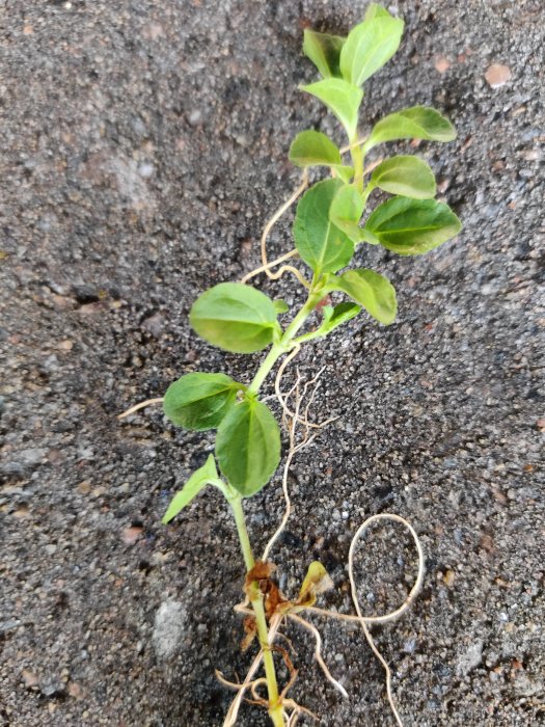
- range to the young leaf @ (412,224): 0.207m
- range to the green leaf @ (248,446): 0.203m
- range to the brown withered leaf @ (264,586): 0.229m
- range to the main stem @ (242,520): 0.229m
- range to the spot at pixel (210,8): 0.246m
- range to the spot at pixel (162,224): 0.247m
